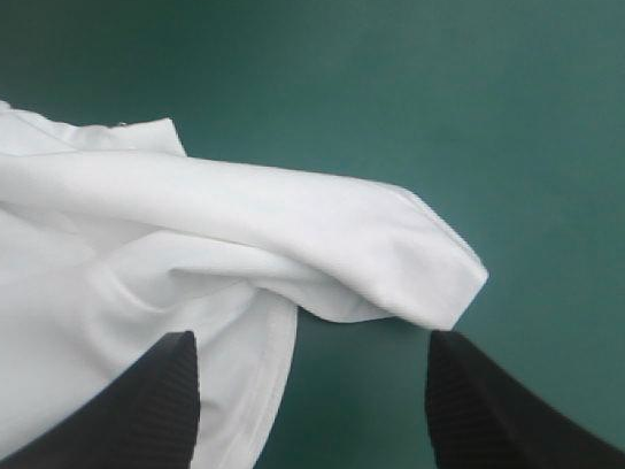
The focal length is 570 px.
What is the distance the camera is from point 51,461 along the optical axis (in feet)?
0.24

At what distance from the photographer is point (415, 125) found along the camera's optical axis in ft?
0.81

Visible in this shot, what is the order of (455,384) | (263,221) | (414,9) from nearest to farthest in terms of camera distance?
(455,384)
(263,221)
(414,9)

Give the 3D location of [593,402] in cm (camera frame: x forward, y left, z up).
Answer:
(22.4, -10.8, -6.5)

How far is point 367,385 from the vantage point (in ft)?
0.72

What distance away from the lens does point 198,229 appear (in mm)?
198

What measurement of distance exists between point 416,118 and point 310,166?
0.05 meters

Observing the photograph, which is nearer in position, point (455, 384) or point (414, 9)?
point (455, 384)

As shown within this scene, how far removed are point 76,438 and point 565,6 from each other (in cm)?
27.4

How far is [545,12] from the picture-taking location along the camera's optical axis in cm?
26.4

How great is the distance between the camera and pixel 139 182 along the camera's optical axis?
19.6 cm

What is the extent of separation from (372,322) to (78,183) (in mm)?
121

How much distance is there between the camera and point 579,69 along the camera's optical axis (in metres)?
0.26

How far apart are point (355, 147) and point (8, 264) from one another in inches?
5.54

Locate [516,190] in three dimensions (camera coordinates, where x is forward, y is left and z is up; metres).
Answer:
(0.243, -0.086, 0.019)

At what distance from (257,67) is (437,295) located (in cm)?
12.6

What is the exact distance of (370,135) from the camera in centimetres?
24.5

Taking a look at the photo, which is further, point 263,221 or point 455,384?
point 263,221

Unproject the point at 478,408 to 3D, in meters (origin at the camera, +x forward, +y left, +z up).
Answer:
(0.092, -0.026, -0.028)

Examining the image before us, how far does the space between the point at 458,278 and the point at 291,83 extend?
0.367 feet

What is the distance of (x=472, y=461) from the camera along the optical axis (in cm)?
9.6

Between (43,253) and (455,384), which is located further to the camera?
(43,253)

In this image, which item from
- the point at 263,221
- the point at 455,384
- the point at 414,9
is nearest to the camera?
the point at 455,384
